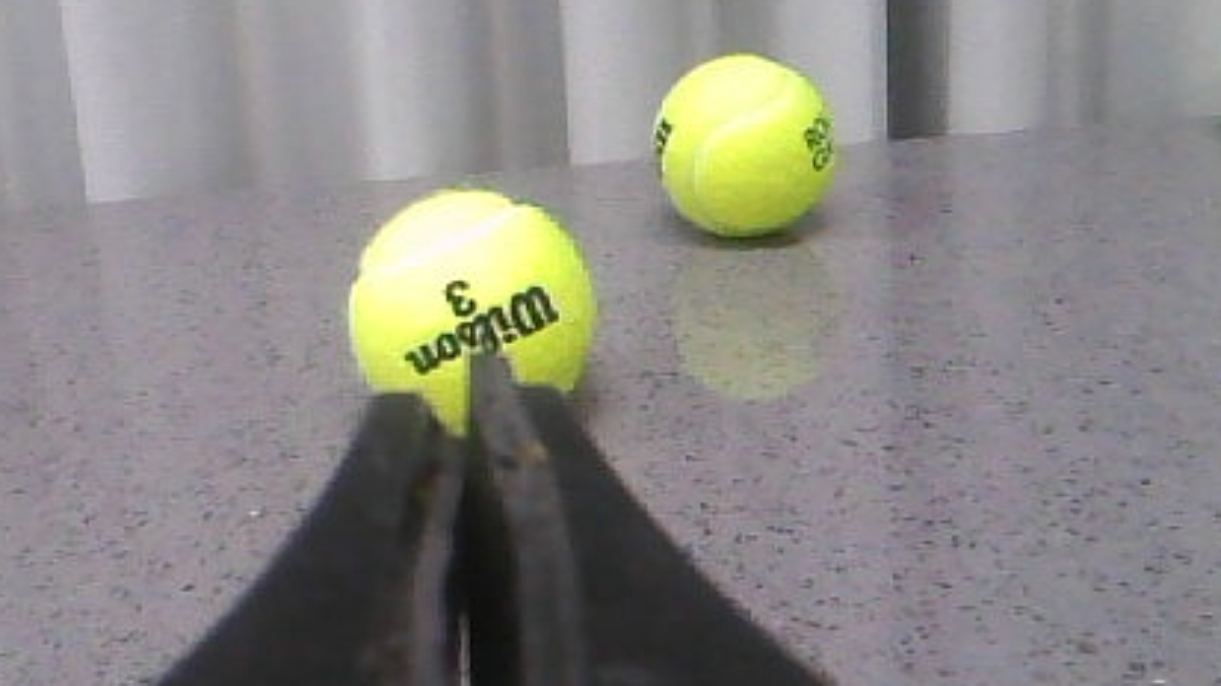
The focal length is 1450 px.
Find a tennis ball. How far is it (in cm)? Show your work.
Pixel: (740, 131)
Endpoints: (737, 54), (751, 234)
Span in the image = sqrt((751 - 737)^2 + (234 - 54)^2) = 181 px
Physical span: about 6.7 cm
Depth = focal length * physical span / span in the image = 1450 * 6.7 / 181 = 53.7 cm
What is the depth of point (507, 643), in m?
0.095
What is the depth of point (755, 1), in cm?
66.5
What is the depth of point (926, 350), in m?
0.429
